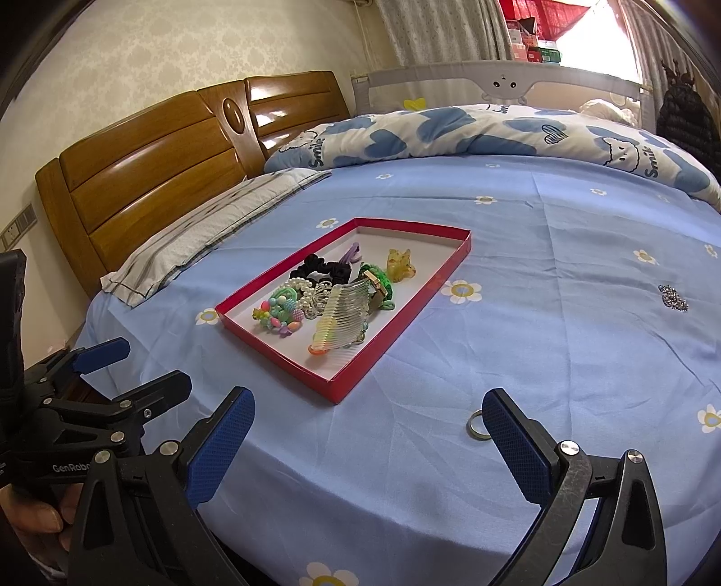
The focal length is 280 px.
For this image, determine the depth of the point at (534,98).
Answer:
99.5 cm.
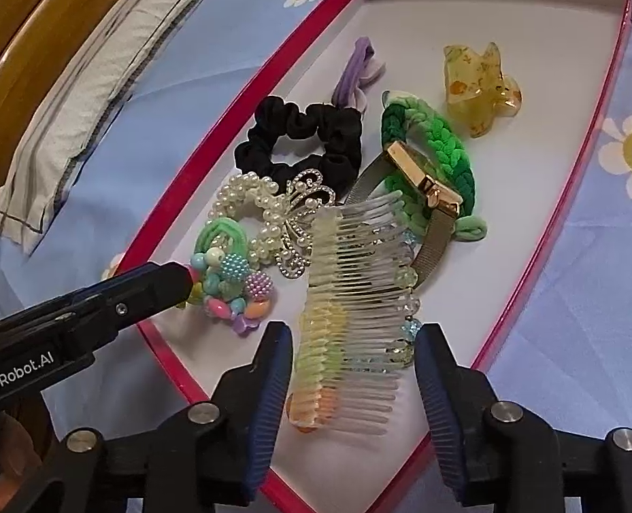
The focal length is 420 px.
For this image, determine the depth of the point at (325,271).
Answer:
16.3 cm.
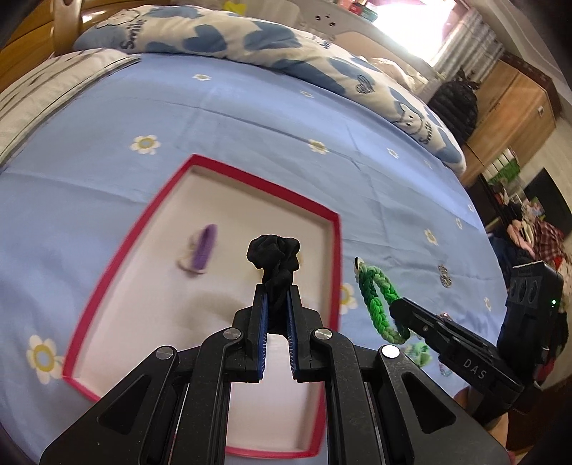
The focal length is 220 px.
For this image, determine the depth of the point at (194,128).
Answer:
31.8 cm.
